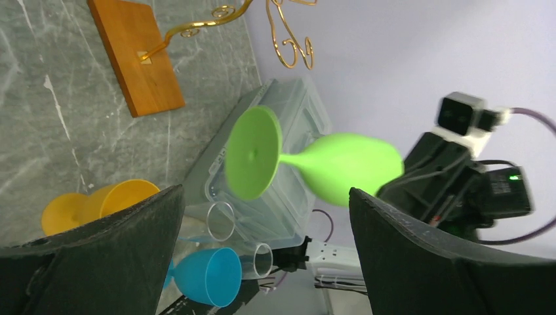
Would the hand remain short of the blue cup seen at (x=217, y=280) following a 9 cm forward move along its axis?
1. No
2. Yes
1
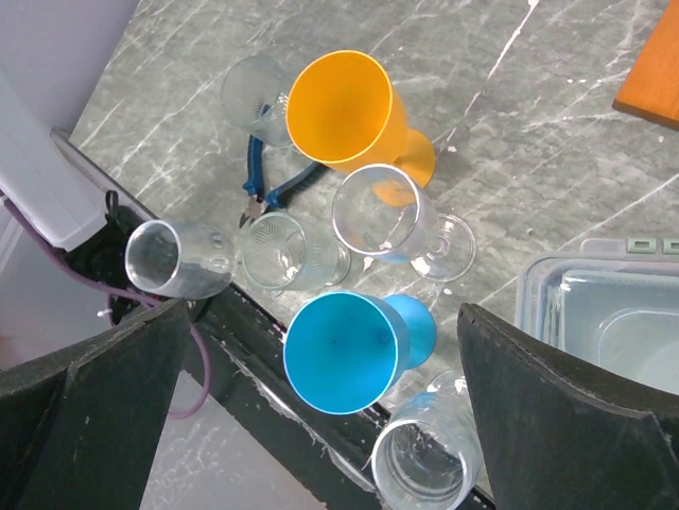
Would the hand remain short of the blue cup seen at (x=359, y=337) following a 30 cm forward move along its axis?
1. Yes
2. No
2
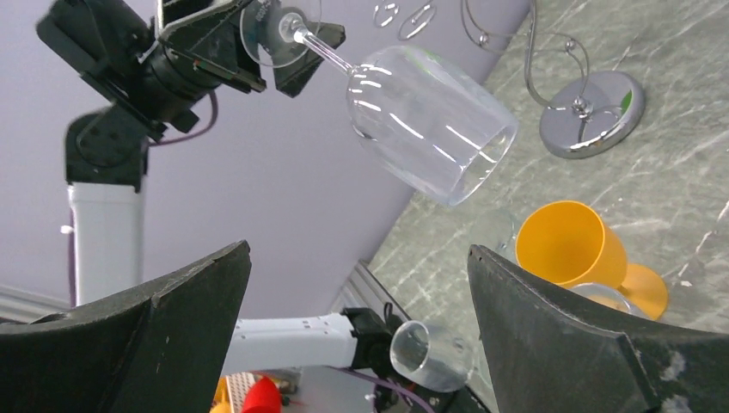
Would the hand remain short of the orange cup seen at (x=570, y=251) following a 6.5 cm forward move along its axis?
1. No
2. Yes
2
